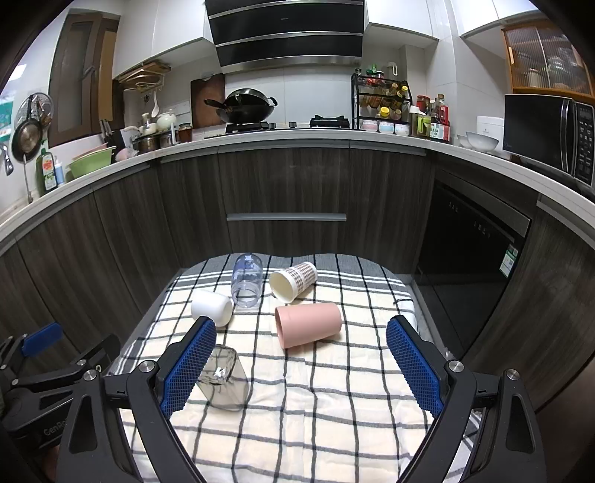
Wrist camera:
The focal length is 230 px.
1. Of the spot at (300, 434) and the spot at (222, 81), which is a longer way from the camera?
The spot at (222, 81)
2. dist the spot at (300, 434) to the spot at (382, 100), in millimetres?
1517 millimeters
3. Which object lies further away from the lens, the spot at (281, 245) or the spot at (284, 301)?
The spot at (281, 245)
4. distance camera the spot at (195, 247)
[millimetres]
1209 millimeters
